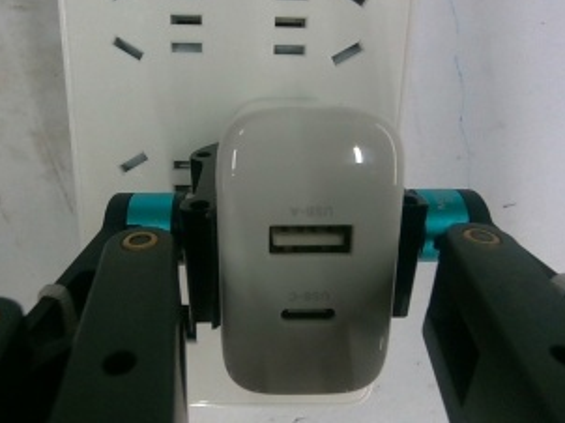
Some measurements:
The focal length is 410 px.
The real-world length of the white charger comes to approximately 59 millimeters.
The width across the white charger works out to 34 millimeters.
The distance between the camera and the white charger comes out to 74 millimeters.
